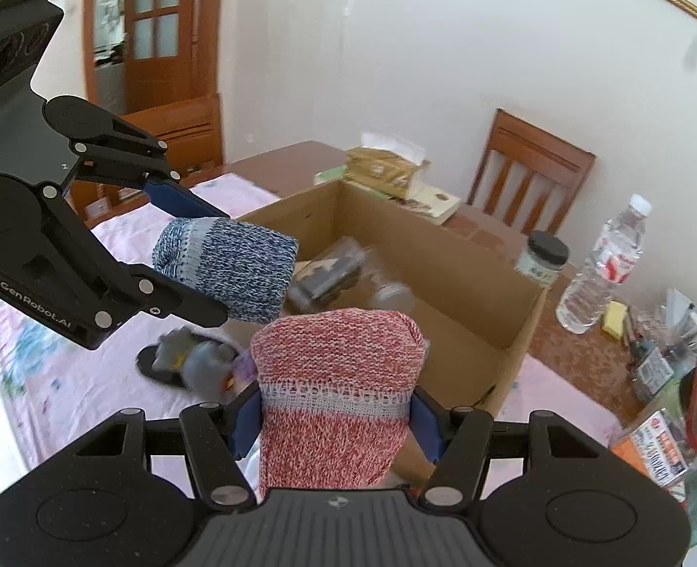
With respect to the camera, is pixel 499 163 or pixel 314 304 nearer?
pixel 314 304

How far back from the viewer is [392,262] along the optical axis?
0.46 m

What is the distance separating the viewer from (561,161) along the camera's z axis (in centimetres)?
102.7

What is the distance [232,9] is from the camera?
61.43 inches

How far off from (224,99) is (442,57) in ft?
4.56

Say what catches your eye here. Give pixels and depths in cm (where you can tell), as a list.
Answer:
- small toys (190,357): 28.5 cm
- water bottle (603,265)
- clear plastic container (336,270)
- bench (59,396): 26.7 cm
- red knit roll (336,387): 11.7 cm

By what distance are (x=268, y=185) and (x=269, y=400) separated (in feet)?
1.92

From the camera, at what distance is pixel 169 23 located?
1.61 meters

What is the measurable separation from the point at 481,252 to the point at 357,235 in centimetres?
17.0

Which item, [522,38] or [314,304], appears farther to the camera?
[522,38]

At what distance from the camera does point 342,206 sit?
18.50 inches

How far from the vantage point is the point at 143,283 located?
128 mm

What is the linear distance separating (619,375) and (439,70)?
122.9 centimetres

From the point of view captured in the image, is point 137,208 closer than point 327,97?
Yes

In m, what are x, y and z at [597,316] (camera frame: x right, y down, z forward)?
(0.361, 0.042, 0.434)

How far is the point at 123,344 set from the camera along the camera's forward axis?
1.096ft

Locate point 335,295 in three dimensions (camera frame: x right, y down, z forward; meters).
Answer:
(-0.014, 0.013, 0.388)

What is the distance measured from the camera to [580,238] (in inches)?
44.53
